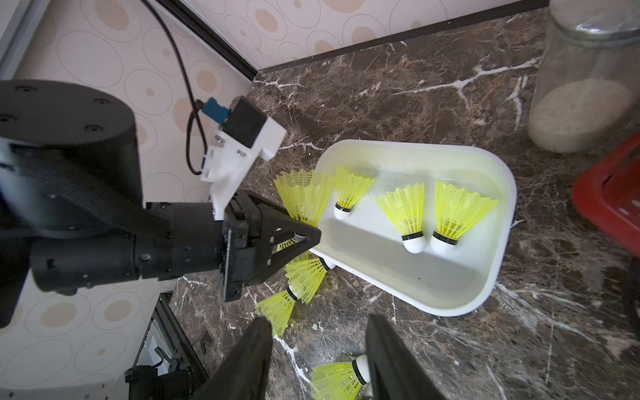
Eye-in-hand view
Follow the gripper's pointing line: does it get within 1 inch of the neighbour shuttlecock at <354, 184>? Reply YES or NO.
Answer: NO.
how far ahead of the gripper tips is the neighbour shuttlecock at <354, 184> along its axis
Use a full sentence.
Answer: The remaining forward travel before the fingers are even with the neighbour shuttlecock at <354, 184> is 9.6 inches.
